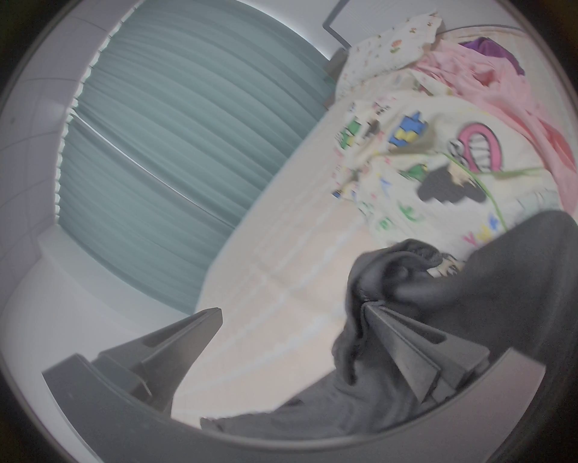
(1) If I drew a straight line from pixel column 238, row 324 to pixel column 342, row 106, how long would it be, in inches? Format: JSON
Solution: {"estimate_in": 37.8}
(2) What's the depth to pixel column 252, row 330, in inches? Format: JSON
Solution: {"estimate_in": 10.4}
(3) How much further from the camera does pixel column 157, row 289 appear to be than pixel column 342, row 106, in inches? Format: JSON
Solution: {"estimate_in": 38.1}
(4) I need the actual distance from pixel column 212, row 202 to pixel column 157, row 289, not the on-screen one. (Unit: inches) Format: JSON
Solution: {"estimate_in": 58.3}
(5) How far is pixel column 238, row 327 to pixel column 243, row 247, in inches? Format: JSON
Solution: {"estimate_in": 15.0}
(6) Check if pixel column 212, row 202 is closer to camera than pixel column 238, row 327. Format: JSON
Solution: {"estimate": false}
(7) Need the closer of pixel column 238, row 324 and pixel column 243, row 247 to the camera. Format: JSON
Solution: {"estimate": "pixel column 238, row 324"}
